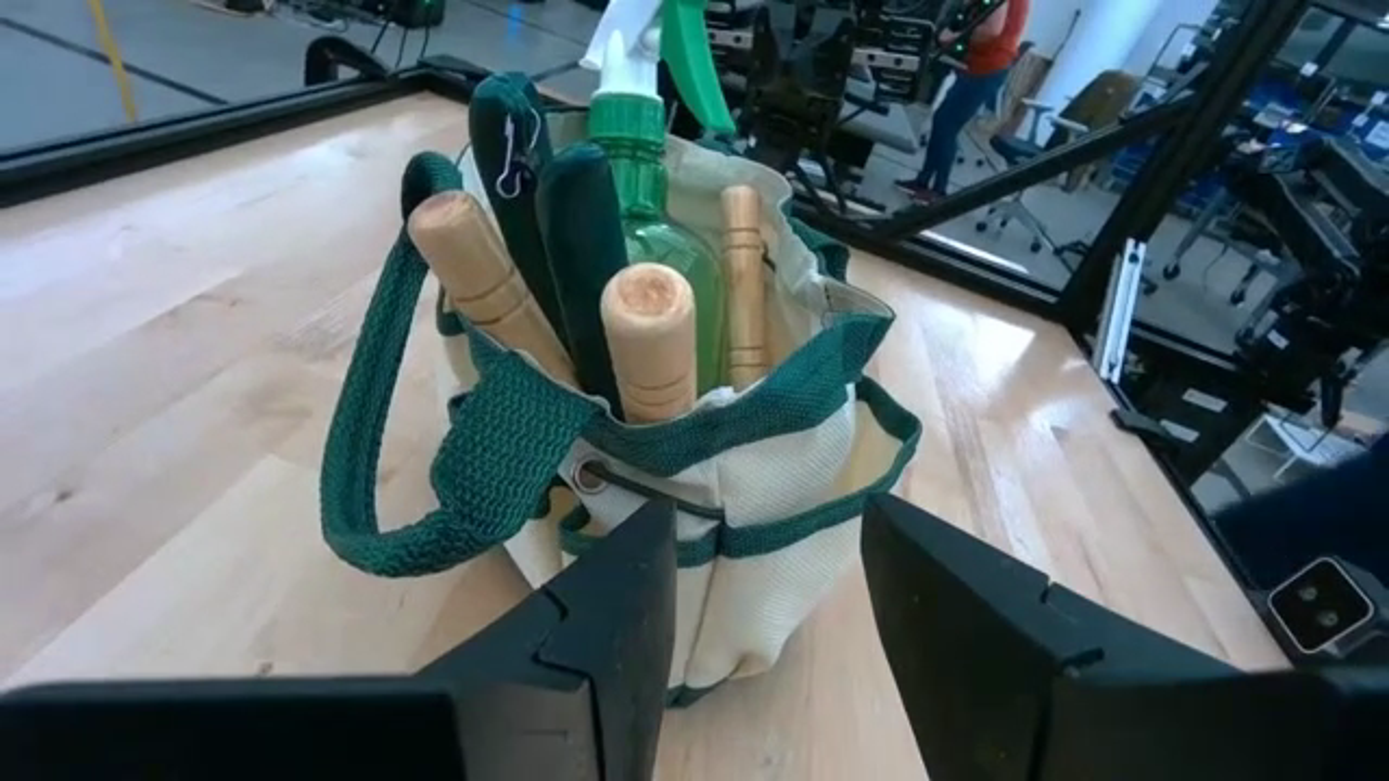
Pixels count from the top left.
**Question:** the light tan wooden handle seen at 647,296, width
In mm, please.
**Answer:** 16

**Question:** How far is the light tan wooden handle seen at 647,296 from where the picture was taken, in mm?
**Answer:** 122

